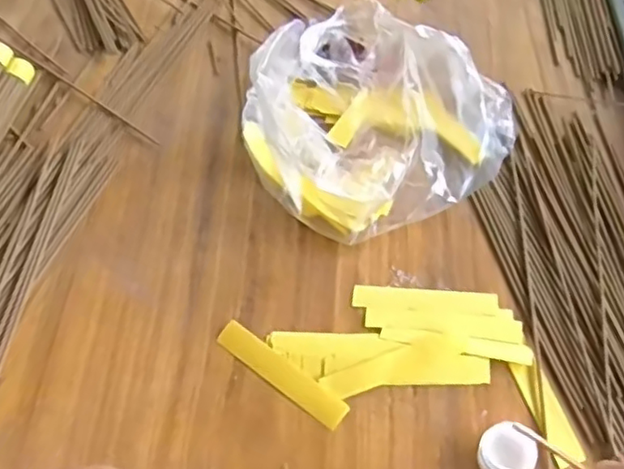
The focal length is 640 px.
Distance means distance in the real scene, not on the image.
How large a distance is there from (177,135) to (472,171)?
0.271 meters

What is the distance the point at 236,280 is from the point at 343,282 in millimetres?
84

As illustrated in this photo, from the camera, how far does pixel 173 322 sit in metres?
0.495

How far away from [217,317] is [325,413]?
0.115 m

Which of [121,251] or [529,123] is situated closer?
[121,251]

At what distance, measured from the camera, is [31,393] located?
0.468 meters

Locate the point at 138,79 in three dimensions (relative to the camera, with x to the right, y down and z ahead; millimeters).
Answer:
(-166, -149, 665)

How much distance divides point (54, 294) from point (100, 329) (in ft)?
0.164

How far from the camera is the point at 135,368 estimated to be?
1.553 ft

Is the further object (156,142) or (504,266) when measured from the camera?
(156,142)

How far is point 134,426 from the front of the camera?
44.6 centimetres

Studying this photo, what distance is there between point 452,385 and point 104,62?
47.2 cm

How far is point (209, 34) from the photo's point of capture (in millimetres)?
703

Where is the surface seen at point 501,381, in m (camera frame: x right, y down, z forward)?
(0.134, 0.105, 0.438)

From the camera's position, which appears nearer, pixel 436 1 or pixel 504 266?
pixel 504 266

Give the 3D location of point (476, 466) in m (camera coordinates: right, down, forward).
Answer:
(0.109, 0.153, 0.405)

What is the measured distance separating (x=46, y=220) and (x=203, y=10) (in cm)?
30.3

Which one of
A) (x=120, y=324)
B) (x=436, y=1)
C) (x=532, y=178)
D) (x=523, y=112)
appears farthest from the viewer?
(x=436, y=1)

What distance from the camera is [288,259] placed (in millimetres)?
524

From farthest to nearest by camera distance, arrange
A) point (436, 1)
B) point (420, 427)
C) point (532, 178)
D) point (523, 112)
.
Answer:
point (436, 1) > point (523, 112) > point (532, 178) > point (420, 427)

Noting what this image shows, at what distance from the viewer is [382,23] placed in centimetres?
59.4

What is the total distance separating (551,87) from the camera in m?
0.627

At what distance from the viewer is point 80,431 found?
1.469ft
